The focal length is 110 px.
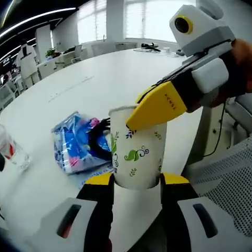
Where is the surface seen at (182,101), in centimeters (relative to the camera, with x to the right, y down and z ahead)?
(4.0, -1.7, 6.9)

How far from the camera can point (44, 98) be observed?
0.456 meters

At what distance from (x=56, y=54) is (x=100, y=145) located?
12.667 ft

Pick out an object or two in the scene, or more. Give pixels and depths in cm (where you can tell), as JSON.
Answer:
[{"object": "blue packet", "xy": [73, 141], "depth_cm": 23.4}, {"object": "white counter", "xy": [101, 78], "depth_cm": 53.4}, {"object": "plastic bottle", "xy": [9, 150]}, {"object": "black cable", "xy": [95, 137]}, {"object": "paper cup", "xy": [137, 147], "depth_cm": 9.5}]

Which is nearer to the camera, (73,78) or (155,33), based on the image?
(73,78)

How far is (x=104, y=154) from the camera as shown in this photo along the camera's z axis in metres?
0.205

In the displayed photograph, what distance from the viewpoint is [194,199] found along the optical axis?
5.0cm

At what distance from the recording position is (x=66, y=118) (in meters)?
0.283

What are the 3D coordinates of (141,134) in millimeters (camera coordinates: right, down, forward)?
(13, 7, 94)

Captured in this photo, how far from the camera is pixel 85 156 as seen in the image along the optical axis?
0.184 m

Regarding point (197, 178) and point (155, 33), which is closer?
point (197, 178)

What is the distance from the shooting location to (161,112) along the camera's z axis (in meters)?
0.076

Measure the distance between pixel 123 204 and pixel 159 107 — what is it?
0.588ft

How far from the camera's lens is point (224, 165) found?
111 mm

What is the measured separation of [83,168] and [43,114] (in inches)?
13.35

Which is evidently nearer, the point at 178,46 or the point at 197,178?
the point at 197,178

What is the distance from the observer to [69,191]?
17.7cm

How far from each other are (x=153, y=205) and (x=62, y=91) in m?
0.586
